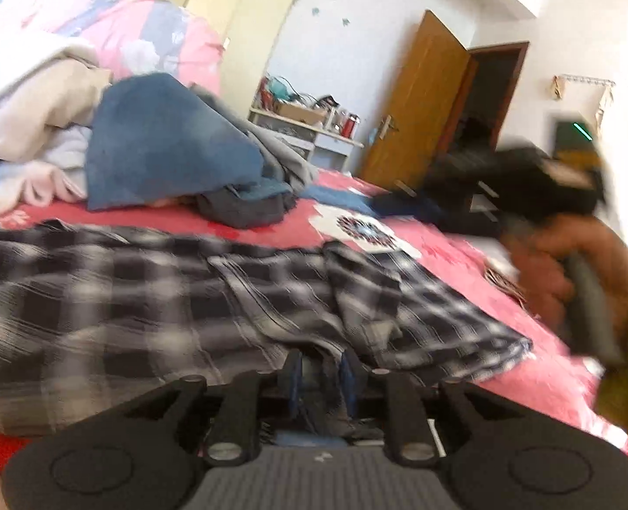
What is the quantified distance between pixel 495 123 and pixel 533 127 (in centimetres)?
38.0

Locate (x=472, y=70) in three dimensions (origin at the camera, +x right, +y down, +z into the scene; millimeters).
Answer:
(1468, -1777, 2465)

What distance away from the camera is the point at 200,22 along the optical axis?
810 millimetres

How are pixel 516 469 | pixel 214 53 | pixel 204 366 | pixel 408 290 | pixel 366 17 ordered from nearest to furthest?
pixel 516 469 → pixel 204 366 → pixel 408 290 → pixel 214 53 → pixel 366 17

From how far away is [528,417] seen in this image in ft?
0.20

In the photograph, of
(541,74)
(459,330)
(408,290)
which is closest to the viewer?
(459,330)

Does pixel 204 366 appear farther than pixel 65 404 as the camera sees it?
Yes

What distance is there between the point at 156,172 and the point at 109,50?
21.74 inches

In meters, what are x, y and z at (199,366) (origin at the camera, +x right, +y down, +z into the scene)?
(-0.065, 0.062, 0.169)

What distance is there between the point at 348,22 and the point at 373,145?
1151 millimetres

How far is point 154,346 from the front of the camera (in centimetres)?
17.2

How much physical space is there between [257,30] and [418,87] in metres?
1.30

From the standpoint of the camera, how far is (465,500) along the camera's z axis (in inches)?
1.60

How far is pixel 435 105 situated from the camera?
2.48m

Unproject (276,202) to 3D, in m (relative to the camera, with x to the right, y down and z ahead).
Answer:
(-0.065, -0.092, 0.559)

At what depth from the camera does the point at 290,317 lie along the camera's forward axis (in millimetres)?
248

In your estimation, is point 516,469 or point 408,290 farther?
point 408,290

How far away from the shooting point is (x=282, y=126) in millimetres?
2212

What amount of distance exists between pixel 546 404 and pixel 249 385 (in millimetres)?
339

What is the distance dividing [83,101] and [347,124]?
220.1 cm

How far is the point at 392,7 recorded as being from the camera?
7.181 ft

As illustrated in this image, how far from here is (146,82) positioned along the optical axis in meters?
0.35

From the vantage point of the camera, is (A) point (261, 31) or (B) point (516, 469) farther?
(A) point (261, 31)
